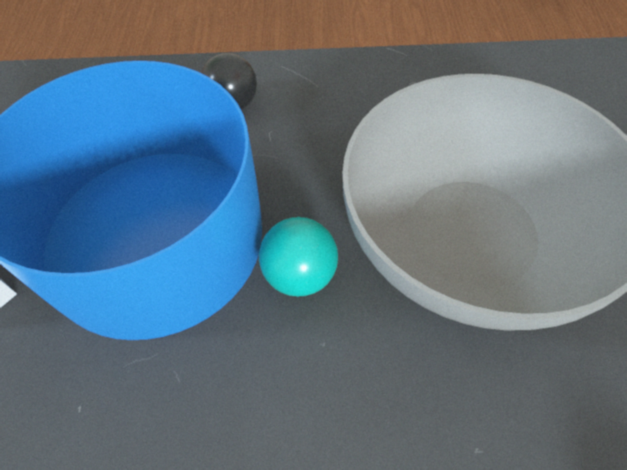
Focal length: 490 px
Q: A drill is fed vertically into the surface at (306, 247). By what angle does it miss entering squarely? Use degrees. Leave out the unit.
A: 23
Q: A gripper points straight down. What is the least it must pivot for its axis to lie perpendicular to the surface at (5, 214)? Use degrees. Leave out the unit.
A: 89
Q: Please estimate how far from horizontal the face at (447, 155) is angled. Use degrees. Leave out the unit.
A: 37
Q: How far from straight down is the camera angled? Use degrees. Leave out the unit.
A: 33
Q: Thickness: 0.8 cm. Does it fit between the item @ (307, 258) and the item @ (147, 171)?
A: No
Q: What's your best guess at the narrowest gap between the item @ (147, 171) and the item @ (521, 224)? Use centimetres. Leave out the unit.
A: 4.6
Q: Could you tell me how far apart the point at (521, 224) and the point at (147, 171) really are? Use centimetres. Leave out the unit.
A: 24.0
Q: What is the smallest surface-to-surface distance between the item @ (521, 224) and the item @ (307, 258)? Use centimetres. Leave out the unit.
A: 1.2
